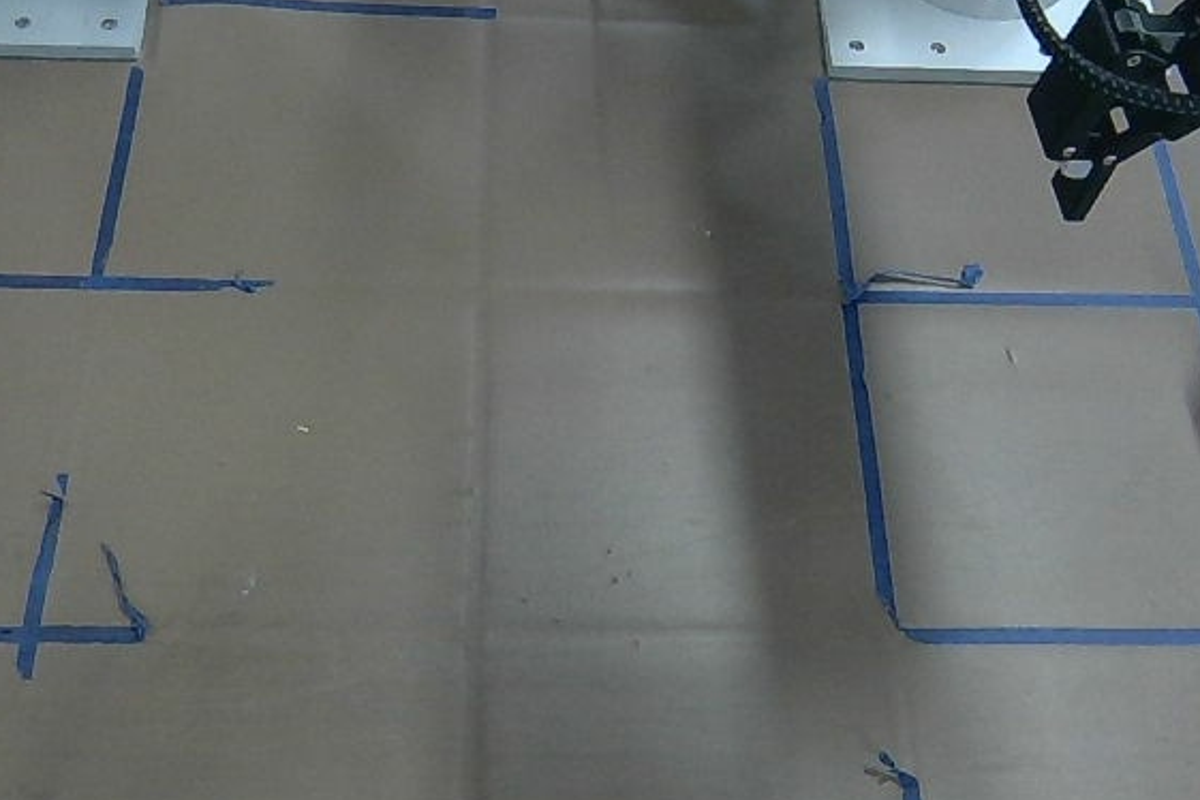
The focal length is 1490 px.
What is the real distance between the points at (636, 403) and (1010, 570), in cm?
24.9
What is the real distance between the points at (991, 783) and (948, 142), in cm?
45.9
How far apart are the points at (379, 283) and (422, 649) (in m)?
0.256
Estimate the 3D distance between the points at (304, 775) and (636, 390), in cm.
31.0
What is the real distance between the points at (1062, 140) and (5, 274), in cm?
69.2
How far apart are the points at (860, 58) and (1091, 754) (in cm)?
51.5
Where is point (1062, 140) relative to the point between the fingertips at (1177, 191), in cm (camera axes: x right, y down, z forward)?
-6.5, -0.9, -6.2
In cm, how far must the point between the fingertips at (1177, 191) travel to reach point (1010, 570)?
35.1
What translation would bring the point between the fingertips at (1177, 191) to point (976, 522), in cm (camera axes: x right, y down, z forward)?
0.1, 15.5, 31.6
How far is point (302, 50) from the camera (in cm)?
106.3
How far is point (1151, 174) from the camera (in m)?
1.049
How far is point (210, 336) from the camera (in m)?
0.947
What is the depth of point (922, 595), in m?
0.882
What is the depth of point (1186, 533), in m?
0.907
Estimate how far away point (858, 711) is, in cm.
84.0
